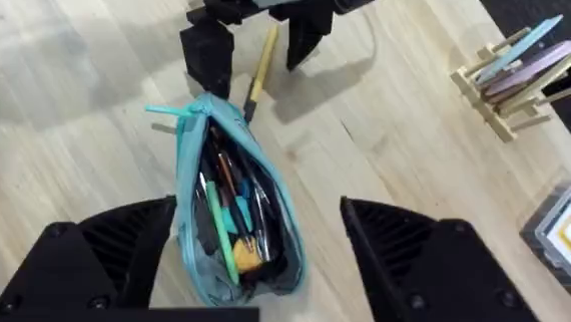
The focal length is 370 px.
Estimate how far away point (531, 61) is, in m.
0.443
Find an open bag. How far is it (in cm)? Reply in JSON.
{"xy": [234, 223], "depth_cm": 39.9}
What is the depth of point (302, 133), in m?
0.468
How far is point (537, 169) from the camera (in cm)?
53.4
